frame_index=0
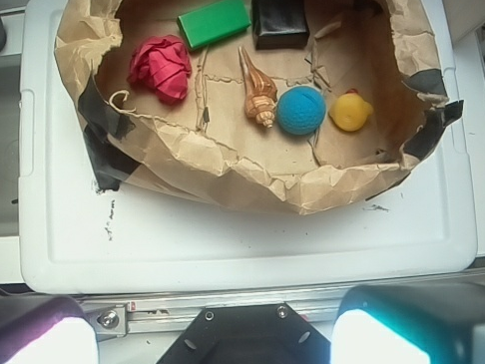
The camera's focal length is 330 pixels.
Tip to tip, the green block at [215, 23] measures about six centimetres.
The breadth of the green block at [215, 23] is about three centimetres.
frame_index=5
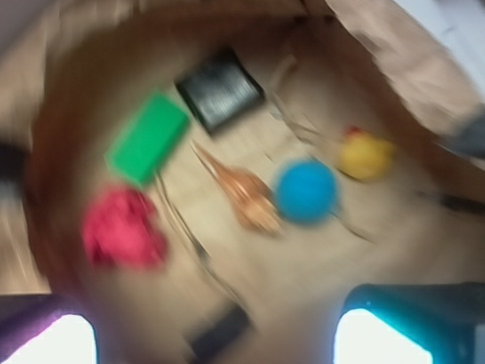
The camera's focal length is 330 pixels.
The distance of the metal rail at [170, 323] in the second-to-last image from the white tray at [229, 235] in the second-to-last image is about nine centimetres.
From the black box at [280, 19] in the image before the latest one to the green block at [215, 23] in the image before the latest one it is six centimetres.
